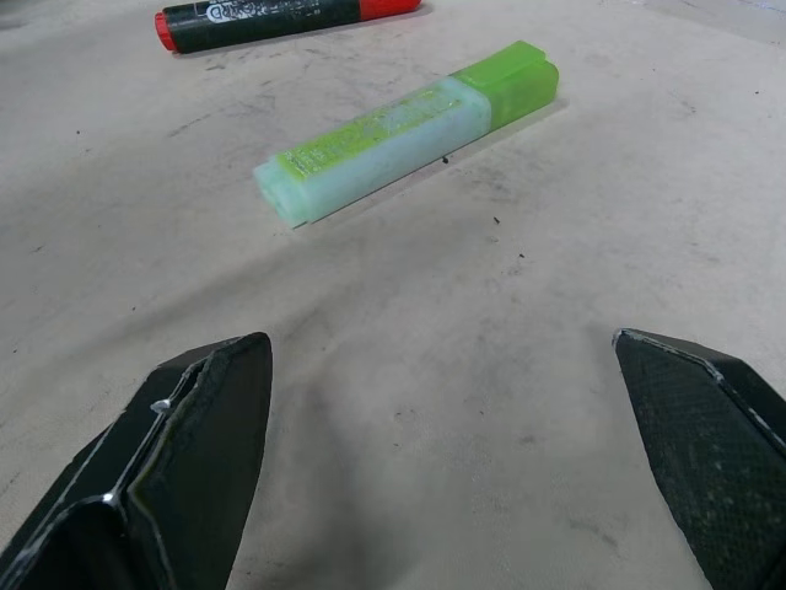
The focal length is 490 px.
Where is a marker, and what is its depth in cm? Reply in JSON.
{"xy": [332, 171], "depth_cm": 14.1}
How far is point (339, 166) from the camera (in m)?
0.142
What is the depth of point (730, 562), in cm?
6.6
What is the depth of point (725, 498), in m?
0.067
